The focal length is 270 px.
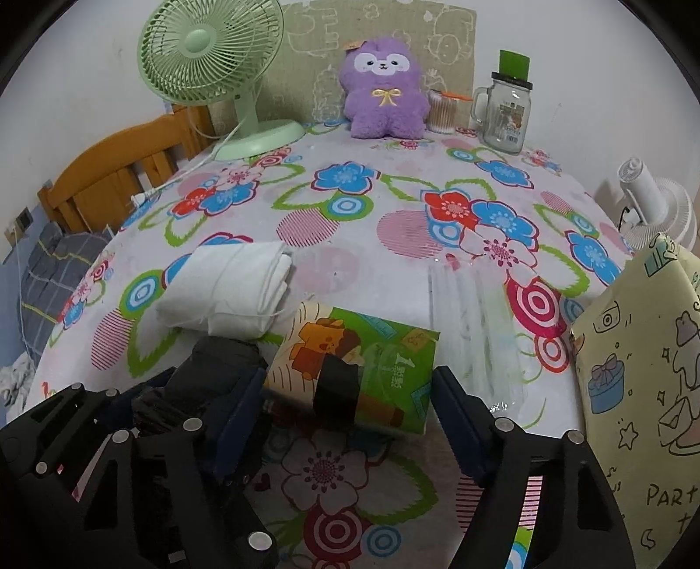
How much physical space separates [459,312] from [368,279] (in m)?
0.064

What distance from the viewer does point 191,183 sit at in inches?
12.78

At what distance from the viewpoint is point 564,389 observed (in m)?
0.118

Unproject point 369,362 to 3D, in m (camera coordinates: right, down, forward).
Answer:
(0.009, 0.026, 0.112)

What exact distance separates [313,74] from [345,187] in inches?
14.09

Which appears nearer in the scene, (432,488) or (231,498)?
(231,498)

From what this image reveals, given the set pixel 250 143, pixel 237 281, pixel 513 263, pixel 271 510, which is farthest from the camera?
pixel 250 143

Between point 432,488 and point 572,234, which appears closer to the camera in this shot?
point 432,488

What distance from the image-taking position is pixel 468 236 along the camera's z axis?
0.675 ft

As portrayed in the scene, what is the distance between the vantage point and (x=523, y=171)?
30.2cm

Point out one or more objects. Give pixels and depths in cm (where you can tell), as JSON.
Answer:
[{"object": "yellow gift bag", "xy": [648, 372]}, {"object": "purple plush toy", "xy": [385, 88], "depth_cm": 31.5}, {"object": "clear plastic wrapper", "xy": [473, 315]}, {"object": "white fan", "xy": [656, 206]}]

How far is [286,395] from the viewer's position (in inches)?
4.19

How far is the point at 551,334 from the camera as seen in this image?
0.467 feet

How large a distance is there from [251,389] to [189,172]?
1.411ft

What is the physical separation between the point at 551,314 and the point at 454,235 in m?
0.100

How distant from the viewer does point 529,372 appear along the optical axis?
0.423 ft

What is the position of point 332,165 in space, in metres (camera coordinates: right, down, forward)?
(-0.019, -0.167, 0.305)

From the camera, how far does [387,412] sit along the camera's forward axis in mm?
100
